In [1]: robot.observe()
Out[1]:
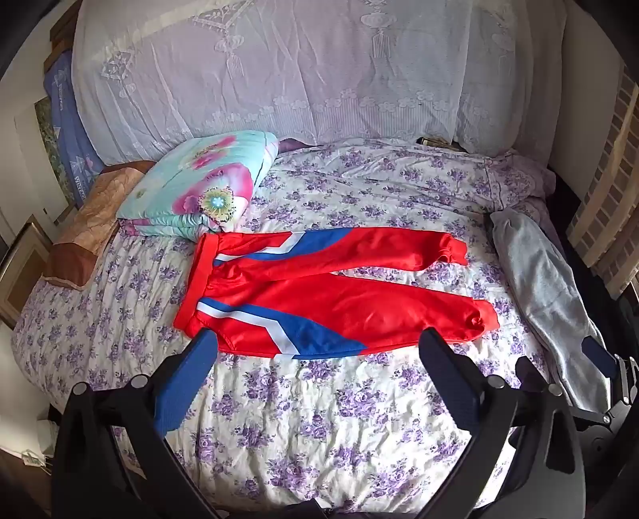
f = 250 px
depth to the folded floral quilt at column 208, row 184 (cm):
53.6
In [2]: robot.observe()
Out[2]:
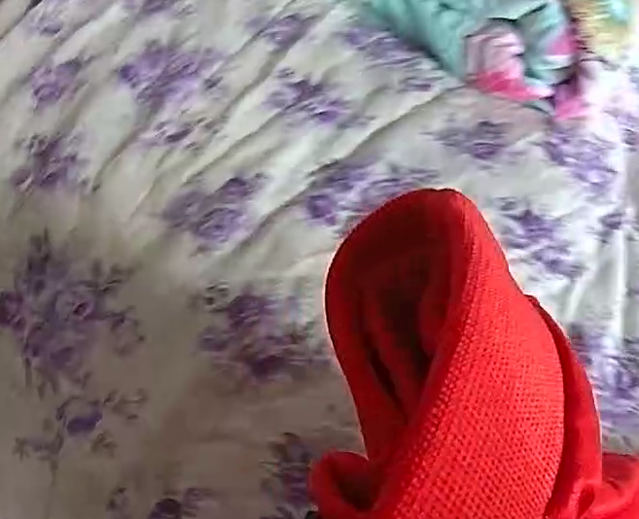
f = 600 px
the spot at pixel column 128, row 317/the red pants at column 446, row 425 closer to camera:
red pants at column 446, row 425
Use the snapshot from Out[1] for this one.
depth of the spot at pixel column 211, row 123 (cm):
69.2
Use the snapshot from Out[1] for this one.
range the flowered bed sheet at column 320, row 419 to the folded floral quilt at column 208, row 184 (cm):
55.4
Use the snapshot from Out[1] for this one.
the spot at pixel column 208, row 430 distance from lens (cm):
30.0
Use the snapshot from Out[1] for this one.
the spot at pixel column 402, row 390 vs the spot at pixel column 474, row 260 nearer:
spot at pixel column 402, row 390
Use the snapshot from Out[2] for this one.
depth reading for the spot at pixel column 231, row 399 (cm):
22.2
